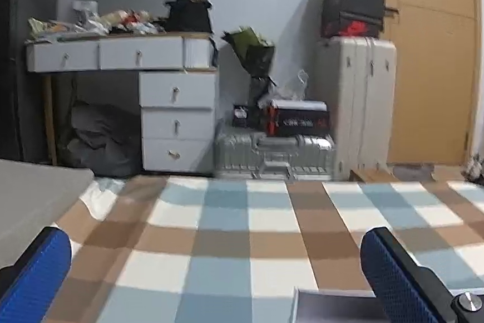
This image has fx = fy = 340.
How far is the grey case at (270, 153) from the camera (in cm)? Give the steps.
Actual size ≈ 46.2 cm
Edges: (215, 151), (334, 156)
Size in the image = √((334 − 215)² + (156 − 151)²) = 119 px
Distance from the camera = focal length × actual size ÷ size in the image = 340 × 46.2 ÷ 119 = 132.0 cm
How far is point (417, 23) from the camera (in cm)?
177.2
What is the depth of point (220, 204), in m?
0.479
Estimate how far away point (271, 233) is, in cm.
40.2
